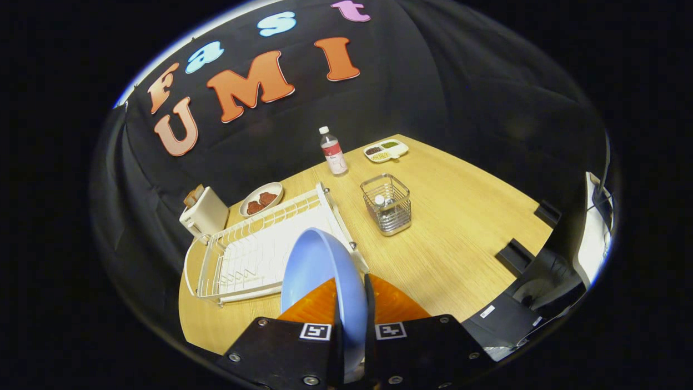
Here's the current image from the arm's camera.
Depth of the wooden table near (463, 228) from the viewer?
roughly 0.291 m

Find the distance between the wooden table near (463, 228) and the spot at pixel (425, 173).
roughly 0.256 m

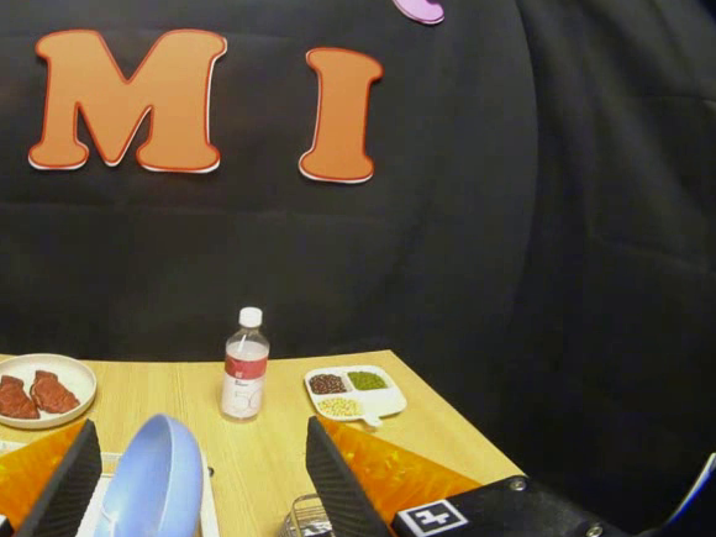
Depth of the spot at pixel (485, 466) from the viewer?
roughly 0.492 m

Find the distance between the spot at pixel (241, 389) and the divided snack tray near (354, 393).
roughly 0.196 m

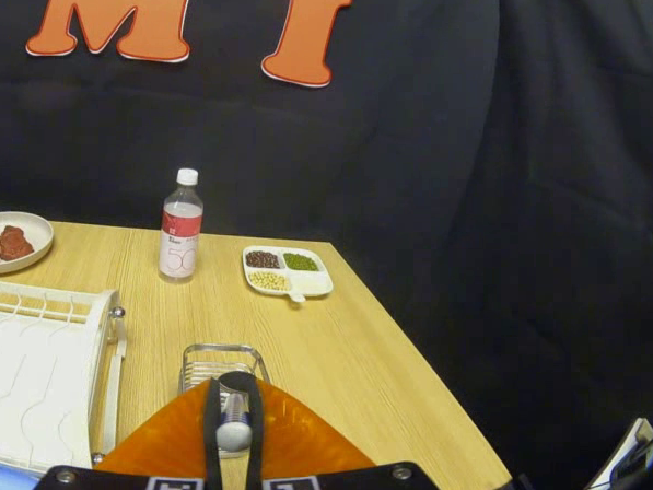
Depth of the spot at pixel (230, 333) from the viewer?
roughly 0.436 m

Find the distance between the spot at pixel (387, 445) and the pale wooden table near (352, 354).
roughly 0.167 m

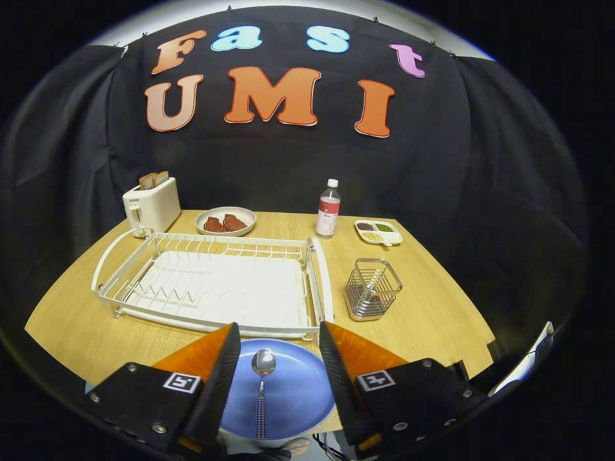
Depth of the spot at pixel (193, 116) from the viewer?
roughly 0.630 m

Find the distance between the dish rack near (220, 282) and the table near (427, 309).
roughly 0.437 m

